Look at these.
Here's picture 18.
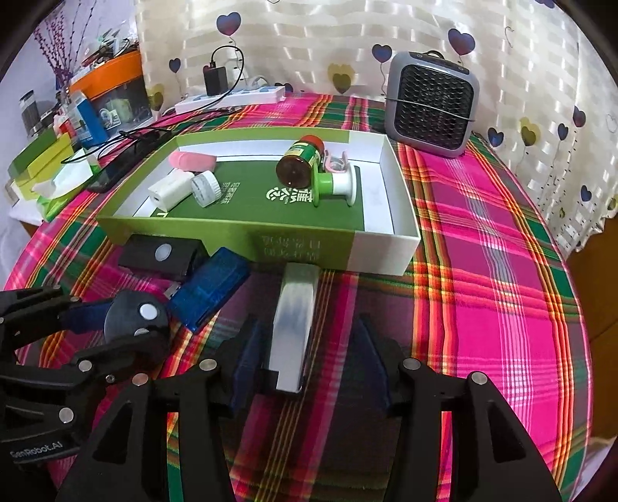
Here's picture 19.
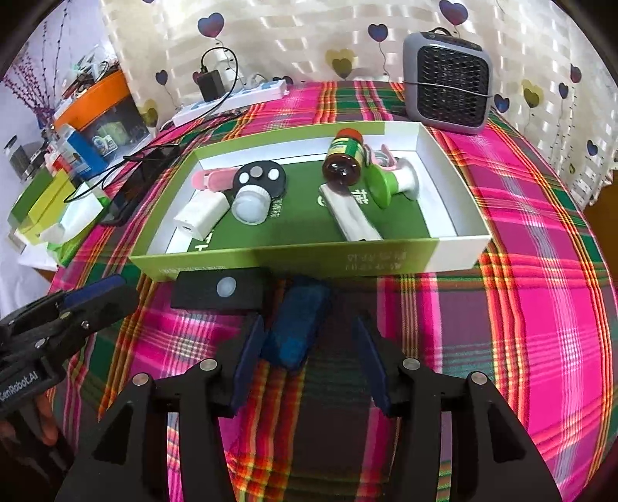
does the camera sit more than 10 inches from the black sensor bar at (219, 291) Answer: No.
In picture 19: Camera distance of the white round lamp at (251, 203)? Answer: 6.4 inches.
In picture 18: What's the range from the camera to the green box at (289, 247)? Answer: 5.3 inches.
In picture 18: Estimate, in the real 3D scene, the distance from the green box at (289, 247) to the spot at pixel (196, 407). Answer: 3.8 inches.
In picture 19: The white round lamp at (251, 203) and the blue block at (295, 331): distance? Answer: 3.7 inches.
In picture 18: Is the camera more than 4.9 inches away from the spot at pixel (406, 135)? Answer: Yes.
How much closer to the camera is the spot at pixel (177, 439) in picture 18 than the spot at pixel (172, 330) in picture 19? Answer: 2.3 inches.
